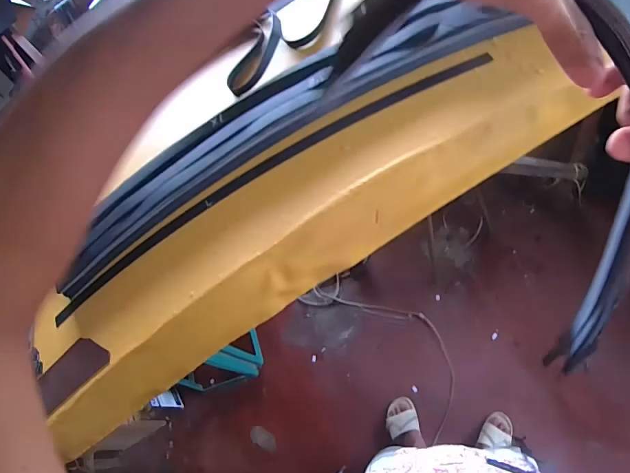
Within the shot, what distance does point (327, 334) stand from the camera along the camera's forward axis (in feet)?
4.962

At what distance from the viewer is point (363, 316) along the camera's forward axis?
4.884 ft

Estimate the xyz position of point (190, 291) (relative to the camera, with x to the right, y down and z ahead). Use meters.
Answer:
(-0.252, 0.099, 0.814)

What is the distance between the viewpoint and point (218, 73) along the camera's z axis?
3.216 feet

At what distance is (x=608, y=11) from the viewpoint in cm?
13.0

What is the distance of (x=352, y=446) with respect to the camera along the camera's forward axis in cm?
135.5

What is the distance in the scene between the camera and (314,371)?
150.1 cm

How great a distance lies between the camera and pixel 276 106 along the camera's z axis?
82.1 centimetres

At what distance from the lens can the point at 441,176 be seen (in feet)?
2.465

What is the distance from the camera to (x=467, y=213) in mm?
1464
